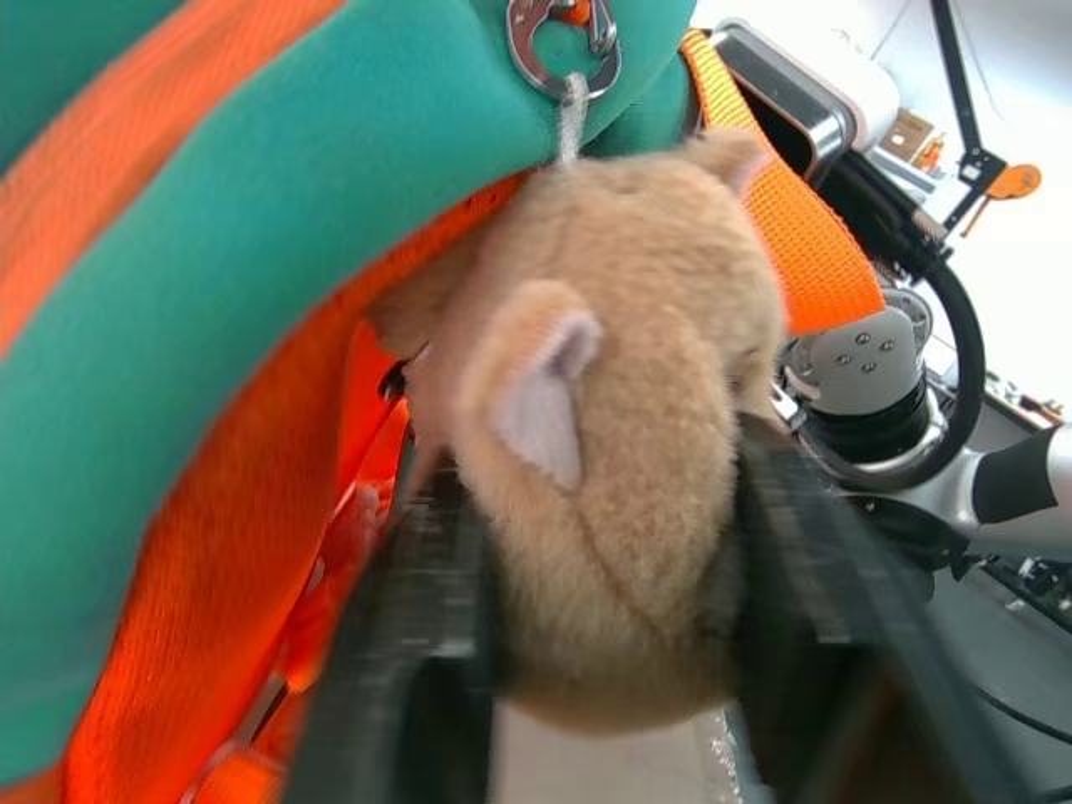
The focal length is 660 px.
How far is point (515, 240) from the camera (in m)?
0.07
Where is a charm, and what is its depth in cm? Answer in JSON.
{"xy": [620, 454], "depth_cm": 6.6}
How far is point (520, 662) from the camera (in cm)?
7.3
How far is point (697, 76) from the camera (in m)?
0.10
